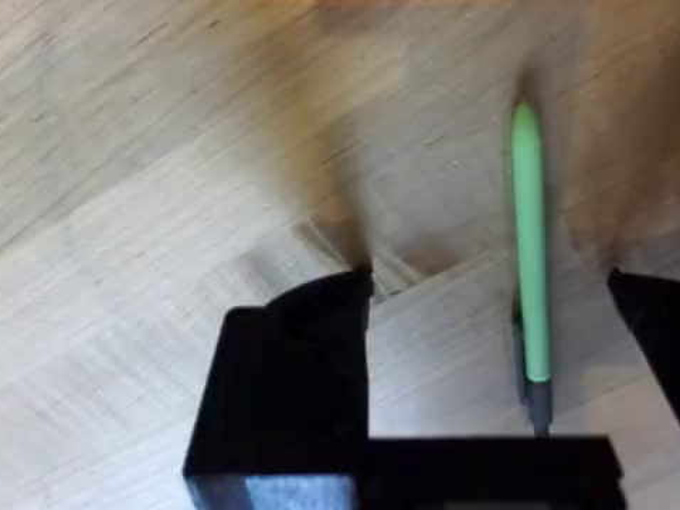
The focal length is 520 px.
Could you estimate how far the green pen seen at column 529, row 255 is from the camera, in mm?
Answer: Measured from the camera, the green pen seen at column 529, row 255 is 190 millimetres away.
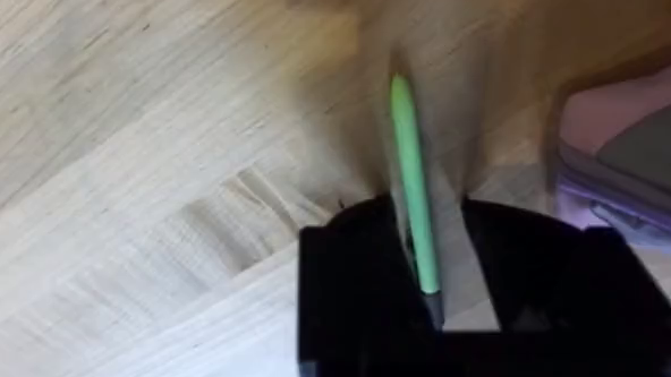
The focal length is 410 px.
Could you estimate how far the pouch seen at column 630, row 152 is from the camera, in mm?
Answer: Measured from the camera, the pouch seen at column 630, row 152 is 155 millimetres away.
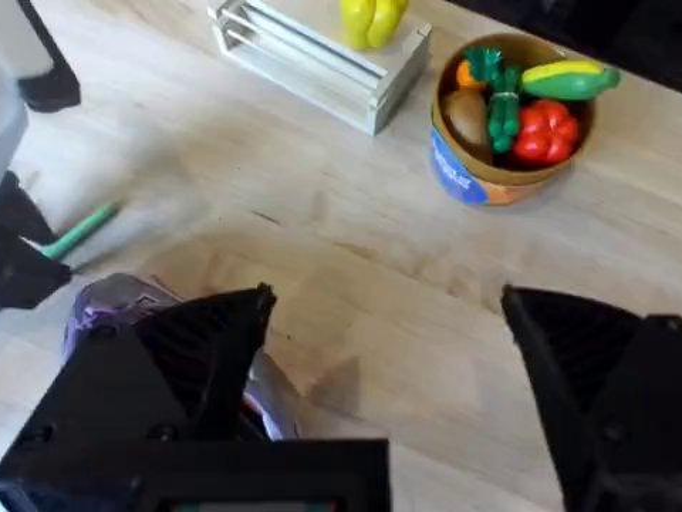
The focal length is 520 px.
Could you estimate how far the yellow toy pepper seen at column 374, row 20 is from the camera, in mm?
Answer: Measured from the camera, the yellow toy pepper seen at column 374, row 20 is 446 millimetres away.
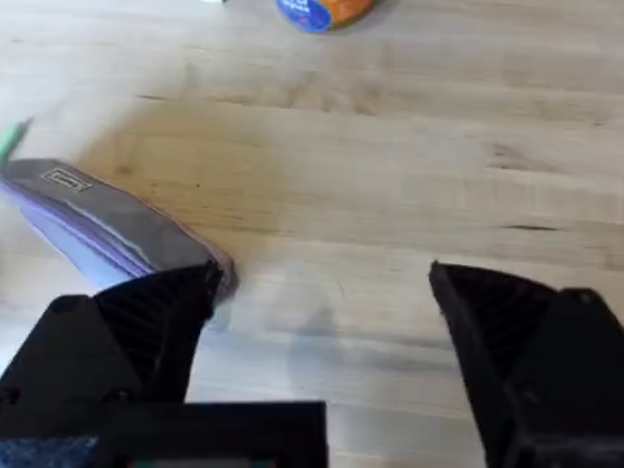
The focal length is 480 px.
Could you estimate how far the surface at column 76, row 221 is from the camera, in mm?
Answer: Measured from the camera, the surface at column 76, row 221 is 362 millimetres away.
